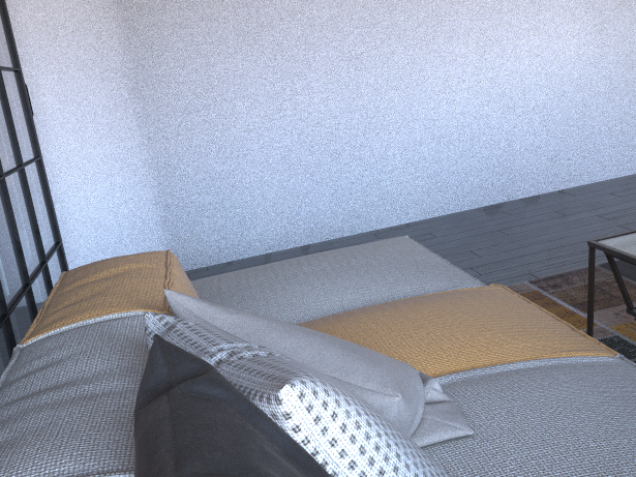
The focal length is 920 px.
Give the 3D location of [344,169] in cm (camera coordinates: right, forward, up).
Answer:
(15, 520, 39)

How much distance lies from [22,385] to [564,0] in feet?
15.2

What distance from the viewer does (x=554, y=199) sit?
204 inches

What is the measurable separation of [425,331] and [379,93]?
11.2 ft

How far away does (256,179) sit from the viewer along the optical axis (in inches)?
202

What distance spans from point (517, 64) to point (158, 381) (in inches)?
185

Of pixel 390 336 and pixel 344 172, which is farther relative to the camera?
pixel 344 172

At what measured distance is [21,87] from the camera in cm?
389

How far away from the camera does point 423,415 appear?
4.57 ft

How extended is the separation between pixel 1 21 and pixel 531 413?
3.08 meters

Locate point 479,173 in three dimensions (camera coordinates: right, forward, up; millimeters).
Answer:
(945, 5325, 381)

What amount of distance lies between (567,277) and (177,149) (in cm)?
238

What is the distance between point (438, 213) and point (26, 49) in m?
2.44

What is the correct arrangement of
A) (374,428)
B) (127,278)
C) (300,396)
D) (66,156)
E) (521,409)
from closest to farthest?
1. (300,396)
2. (374,428)
3. (521,409)
4. (127,278)
5. (66,156)

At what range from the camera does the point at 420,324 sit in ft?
6.44

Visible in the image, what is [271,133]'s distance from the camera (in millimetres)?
5101

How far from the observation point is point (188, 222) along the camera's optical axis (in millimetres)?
5110

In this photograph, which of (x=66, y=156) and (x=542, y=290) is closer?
(x=542, y=290)

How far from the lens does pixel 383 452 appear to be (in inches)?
35.6

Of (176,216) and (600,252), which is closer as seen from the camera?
(600,252)

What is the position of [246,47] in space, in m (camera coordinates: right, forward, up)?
(-0.39, 5.01, 1.05)

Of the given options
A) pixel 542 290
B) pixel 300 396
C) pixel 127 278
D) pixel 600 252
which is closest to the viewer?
pixel 300 396

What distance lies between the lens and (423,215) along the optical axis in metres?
5.31
